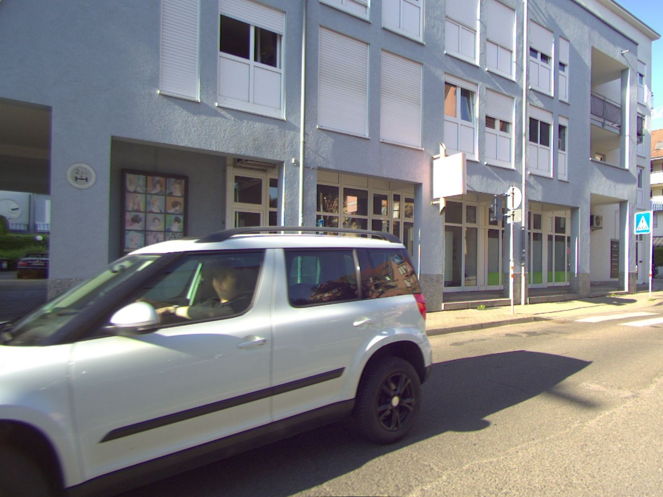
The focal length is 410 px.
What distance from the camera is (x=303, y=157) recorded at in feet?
29.6

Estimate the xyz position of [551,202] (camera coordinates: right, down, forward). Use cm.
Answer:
(788, -159, 1414)

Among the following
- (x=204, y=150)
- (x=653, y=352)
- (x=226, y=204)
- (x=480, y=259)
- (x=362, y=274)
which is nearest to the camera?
(x=362, y=274)

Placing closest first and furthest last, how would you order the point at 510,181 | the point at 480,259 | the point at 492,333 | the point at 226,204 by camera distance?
the point at 492,333, the point at 226,204, the point at 510,181, the point at 480,259

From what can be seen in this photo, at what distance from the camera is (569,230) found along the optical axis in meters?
15.1

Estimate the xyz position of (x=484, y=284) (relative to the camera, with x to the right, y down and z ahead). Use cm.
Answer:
(560, 126, 1456)

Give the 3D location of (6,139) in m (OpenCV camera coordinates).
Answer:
(-7.26, -2.34, 9.65)

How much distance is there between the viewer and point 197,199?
960 cm

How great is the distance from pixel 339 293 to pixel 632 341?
7097 millimetres

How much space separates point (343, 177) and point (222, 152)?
4.07 metres

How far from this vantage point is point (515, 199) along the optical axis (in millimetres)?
10693

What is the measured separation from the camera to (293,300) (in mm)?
3210

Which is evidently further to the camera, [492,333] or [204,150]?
[492,333]

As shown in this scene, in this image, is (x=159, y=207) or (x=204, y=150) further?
(x=159, y=207)

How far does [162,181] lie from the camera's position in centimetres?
912

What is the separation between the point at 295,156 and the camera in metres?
8.98

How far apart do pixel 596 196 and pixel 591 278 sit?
4.27 m

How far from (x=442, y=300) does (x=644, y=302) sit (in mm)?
14558

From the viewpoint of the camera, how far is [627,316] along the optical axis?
1056 centimetres

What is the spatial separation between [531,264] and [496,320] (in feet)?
25.2

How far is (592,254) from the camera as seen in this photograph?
18.8m

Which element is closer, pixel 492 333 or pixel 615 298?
pixel 492 333

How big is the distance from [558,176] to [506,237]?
3759 millimetres
